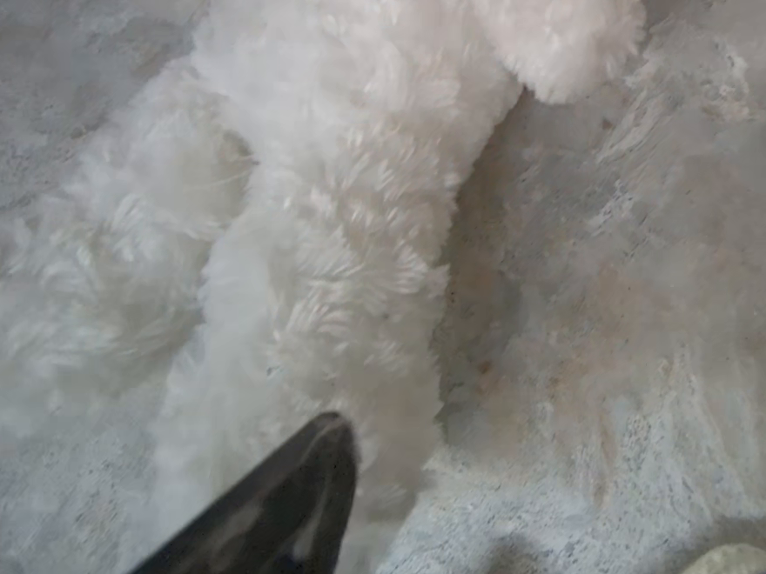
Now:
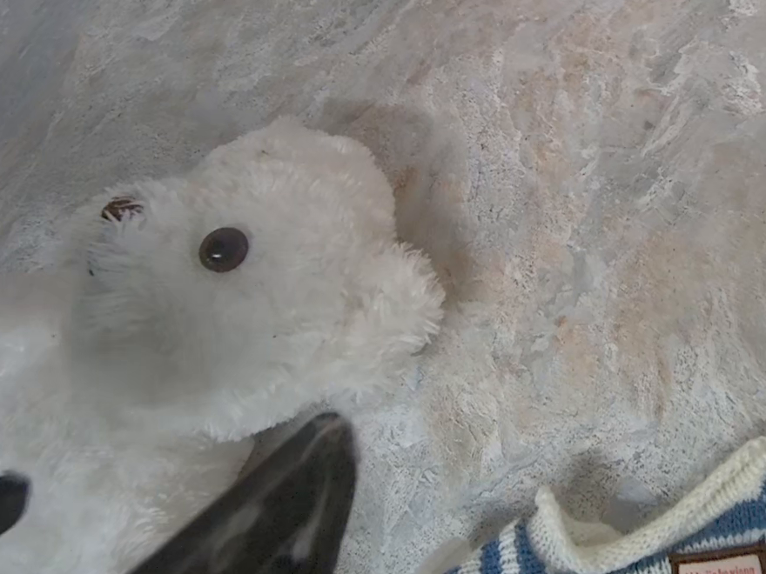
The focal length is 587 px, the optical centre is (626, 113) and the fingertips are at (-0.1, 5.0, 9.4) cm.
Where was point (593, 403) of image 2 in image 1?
[520, 475]
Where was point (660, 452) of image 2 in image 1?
[598, 545]
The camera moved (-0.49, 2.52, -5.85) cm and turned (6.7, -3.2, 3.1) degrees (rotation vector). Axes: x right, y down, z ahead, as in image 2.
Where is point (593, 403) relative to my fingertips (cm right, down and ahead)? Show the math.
Same point in image 1: (520, 475)
Lens distortion: small
With the camera's turn undone = (520, 475) rotated by (-6.7, 3.2, -3.1) degrees = (569, 579)
Disparity in y = 579 − 403 = 176 px
Pixels from centre = 579 − 113 = 466 px
Depth = (focal length × move down − pixels from centre × move ahead) ÷ disparity = (587 × 2.52 − 466 × (-5.85)) ÷ 176 = (1479.24 − (-2726.1)) ÷ 176 = 4205.34 ÷ 176 = 23.9 cm
Right of the camera ≈ -1.3 cm
Down from the camera ≈ 11.0 cm
From the fingertips = (right, down, depth) − fingertips = (-1.3, 11.0, 23.9) − (-0.1, 5.0, 9.4) = (-1.2, 6.0, 14.5) cm
Between the fingers? no
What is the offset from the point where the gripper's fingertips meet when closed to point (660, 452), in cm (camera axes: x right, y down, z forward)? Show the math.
Same point in image 1: (598, 545)
Lens distortion: small
With the camera's turn undone = (598, 545) rotated by (-6.7, 3.2, -3.1) degrees = (657, 661)
Disparity in y = 661 − 452 = 209 px
Pixels from centre = 661 − 113 = 548 px
Depth = (focal length × move down − pixels from centre × move ahead) ÷ disparity = (587 × 2.52 − 548 × (-5.85)) ÷ 209 = (1479.24 − (-3205.8)) ÷ 209 = 4685.04 ÷ 209 = 22.4 cm
Right of the camera ≈ 1.3 cm
Down from the camera ≈ 12.0 cm
From the fingertips = (right, down, depth) − fingertips = (1.3, 12.0, 22.4) − (-0.1, 5.0, 9.4) = (1.4, 7.0, 13.0) cm
Between the fingers? no
